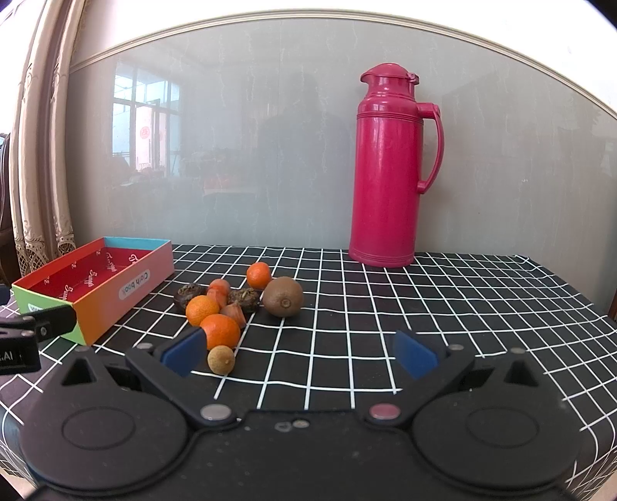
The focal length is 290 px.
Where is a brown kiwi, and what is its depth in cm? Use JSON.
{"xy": [284, 296], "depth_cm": 34.0}
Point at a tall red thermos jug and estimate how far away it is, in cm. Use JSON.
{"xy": [388, 187], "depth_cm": 49.1}
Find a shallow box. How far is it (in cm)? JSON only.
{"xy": [78, 275], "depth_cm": 40.1}
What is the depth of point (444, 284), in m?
0.457
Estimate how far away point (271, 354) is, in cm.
29.0
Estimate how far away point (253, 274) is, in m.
0.418
